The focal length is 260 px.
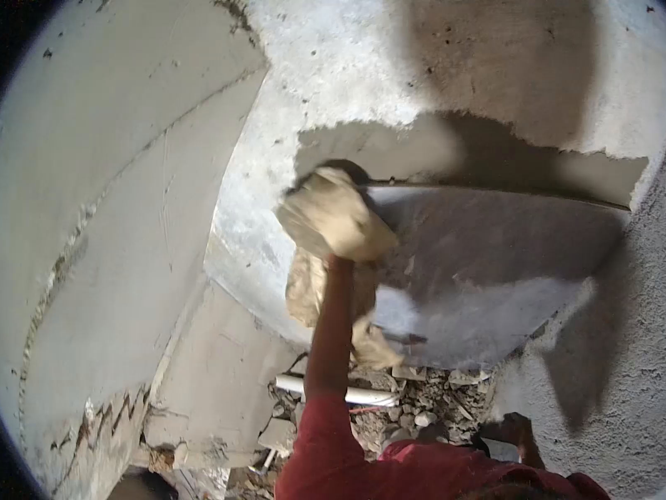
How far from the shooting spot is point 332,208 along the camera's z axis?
33.5cm

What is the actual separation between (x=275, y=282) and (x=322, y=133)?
0.595m

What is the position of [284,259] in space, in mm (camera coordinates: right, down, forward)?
(-134, 25, 697)

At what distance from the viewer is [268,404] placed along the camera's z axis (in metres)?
1.445

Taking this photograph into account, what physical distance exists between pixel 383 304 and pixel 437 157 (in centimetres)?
48.5

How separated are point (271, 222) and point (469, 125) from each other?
1.447 feet

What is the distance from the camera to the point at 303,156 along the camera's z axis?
0.395 metres

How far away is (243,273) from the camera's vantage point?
884mm

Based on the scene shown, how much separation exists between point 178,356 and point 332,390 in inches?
33.69

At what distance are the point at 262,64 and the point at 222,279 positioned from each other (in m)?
0.914

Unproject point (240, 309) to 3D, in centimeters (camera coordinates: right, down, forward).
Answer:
(-47.0, 29.0, 120.4)

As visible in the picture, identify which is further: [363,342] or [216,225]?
[363,342]

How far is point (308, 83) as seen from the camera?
0.944ft

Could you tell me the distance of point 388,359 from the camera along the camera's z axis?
0.853 metres

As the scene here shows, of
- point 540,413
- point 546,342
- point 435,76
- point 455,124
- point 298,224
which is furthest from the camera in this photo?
point 546,342

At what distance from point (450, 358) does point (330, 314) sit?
4.336ft

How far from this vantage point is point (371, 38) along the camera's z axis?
0.215 metres

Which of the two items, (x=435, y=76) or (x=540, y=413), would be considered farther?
(x=540, y=413)

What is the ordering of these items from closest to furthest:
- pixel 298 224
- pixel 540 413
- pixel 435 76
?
pixel 435 76
pixel 298 224
pixel 540 413

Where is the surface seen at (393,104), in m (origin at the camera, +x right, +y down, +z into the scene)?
(0.072, -0.185, 0.281)

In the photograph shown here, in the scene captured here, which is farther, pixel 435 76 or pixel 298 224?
pixel 298 224

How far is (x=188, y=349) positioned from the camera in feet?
2.983

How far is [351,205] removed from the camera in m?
0.337
